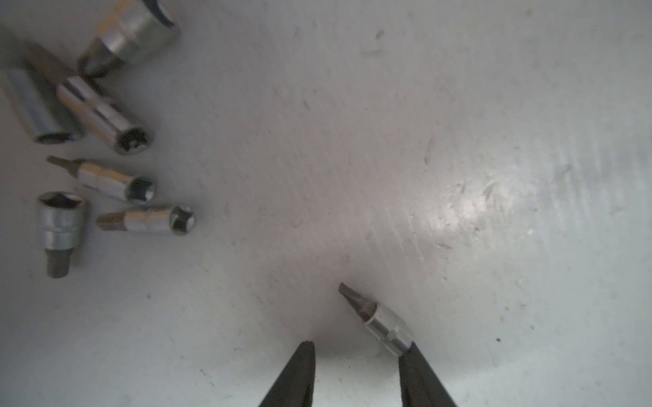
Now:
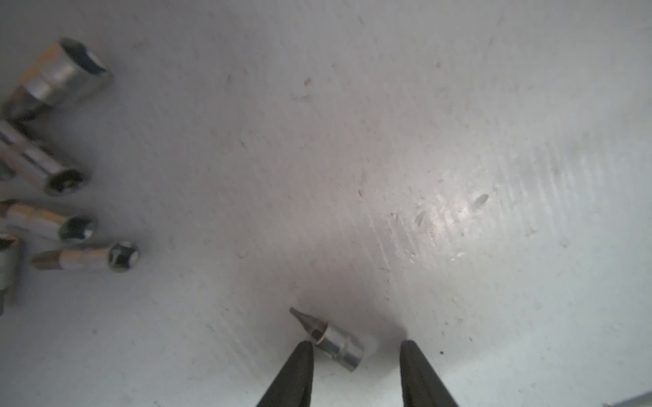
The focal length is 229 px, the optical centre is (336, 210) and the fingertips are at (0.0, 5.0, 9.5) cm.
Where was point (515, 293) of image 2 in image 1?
[589, 279]
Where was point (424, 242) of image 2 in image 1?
[491, 217]
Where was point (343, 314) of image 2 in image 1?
[396, 293]
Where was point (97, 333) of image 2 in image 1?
[151, 298]
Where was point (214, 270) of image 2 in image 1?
[266, 239]
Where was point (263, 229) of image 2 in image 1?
[320, 198]
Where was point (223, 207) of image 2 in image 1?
[281, 173]
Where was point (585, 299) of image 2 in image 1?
out of view
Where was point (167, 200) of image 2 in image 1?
[225, 164]
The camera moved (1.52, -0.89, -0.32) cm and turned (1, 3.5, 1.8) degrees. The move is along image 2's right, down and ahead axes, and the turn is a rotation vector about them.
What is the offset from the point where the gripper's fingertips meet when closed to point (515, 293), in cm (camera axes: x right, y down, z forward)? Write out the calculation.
In image 1: (589, 279)
Lens distortion: small
With the camera's turn undone = (589, 279) rotated by (-1, -3.5, -1.8) degrees = (563, 272)
Shift in x = 563 - 515 = 48 px
Pixels from centre = 563 - 336 = 227 px
Depth = (focal length * move right - pixels from centre * move ahead) / shift = (229 * 1.52 - 227 * (-0.32)) / 48 = (348.08 - (-72.64)) / 48 = 420.72 / 48 = 8.8 cm
Right of the camera: about 6.9 cm
Down from the camera: about 3.0 cm
From the fingertips = (right, down, depth) - fingertips = (6.9, 3.0, 8.8) - (0.0, 5.0, 9.5) = (6.9, -2.0, -0.7) cm
Would closing now pinch that exact spot? no
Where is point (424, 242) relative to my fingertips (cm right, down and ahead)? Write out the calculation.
In image 1: (491, 217)
Lens distortion: small
With the camera's turn undone = (491, 217) rotated by (-1, -3.5, -1.8) degrees = (472, 216)
Shift in x = 472 - 424 = 48 px
Pixels from centre = 472 - 336 = 136 px
Depth = (focal length * move right - pixels from centre * move ahead) / shift = (229 * 1.52 - 136 * (-0.32)) / 48 = (348.08 - (-43.52)) / 48 = 391.6 / 48 = 8.2 cm
Right of the camera = (x - centre x) * depth / focal length = (424 - 336) * 8.2 / 229 = 3.2 cm
Down from the camera = (y - centre y) * depth / focal length = (242 - 210) * 8.2 / 229 = 1.1 cm
From the fingertips = (right, down, depth) - fingertips = (3.2, 1.1, 8.2) - (0.0, 5.0, 9.5) = (3.2, -3.9, -1.3) cm
Would closing now pinch that exact spot? no
